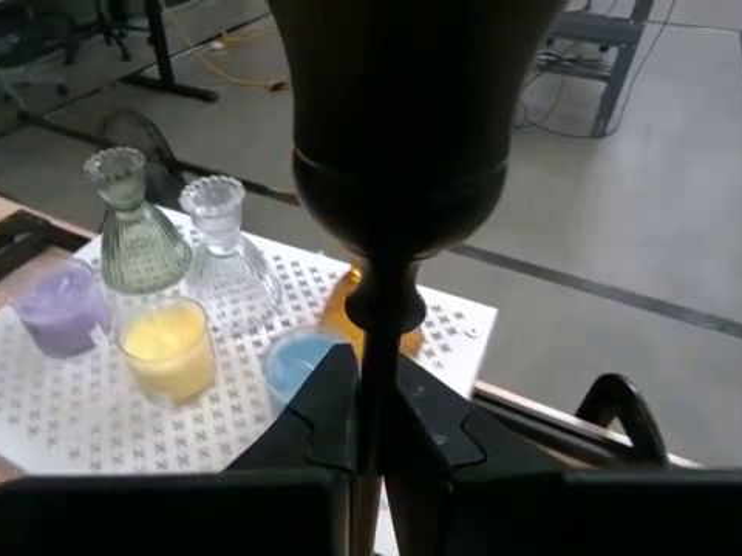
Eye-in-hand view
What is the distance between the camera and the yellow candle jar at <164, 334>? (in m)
I'd estimate 0.285 metres.

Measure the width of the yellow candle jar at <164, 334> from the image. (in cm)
Roughly 4.5 centimetres.

